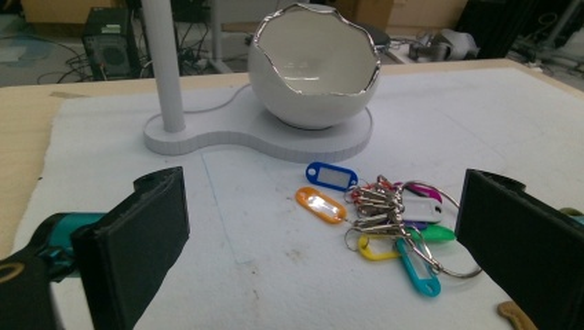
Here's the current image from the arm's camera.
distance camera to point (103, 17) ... 1.371 m
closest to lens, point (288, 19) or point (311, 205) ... point (311, 205)
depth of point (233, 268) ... 0.206 m
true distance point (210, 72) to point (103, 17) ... 0.578 m
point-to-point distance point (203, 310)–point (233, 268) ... 0.032 m
